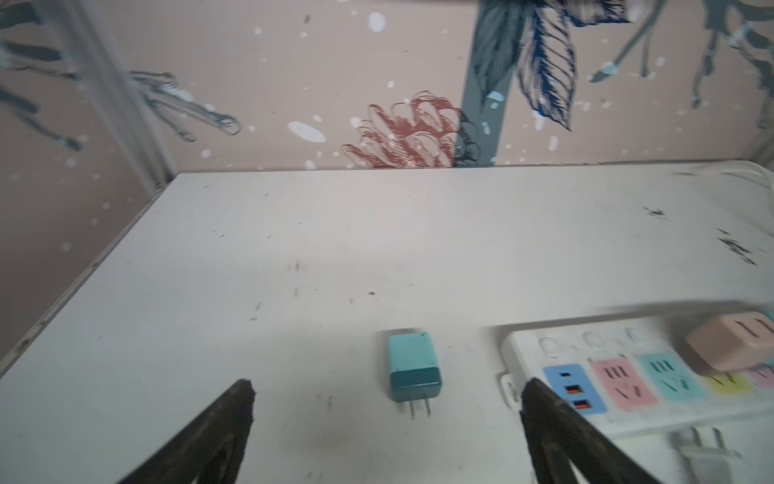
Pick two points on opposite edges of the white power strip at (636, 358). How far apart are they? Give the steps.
Physical span ≈ 9.4 cm
Edge pixels: (633, 318), (644, 433)
Span in the image = √((644 - 633)² + (433 - 318)²) = 116 px
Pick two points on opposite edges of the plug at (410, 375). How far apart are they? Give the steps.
Physical span ≈ 4.1 cm
Edge pixels: (390, 378), (440, 372)
Span in the image = √((440 - 390)² + (378 - 372)²) = 50 px
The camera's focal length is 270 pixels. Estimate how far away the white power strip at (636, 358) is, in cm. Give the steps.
Distance = focal length · physical span / span in the image = 270 · 9.4 / 116 = 21.9 cm
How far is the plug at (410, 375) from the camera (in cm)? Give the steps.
Distance = focal length · physical span / span in the image = 270 · 4.1 / 50 = 22.1 cm
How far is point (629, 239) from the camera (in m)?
0.377
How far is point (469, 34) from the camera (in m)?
0.426
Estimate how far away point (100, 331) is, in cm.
26.6
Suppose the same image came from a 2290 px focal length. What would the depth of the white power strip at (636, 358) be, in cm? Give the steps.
Distance = focal length · physical span / span in the image = 2290 · 9.4 / 116 = 185.6 cm
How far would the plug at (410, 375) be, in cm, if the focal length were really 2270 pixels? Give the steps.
Distance = focal length · physical span / span in the image = 2270 · 4.1 / 50 = 186.1 cm
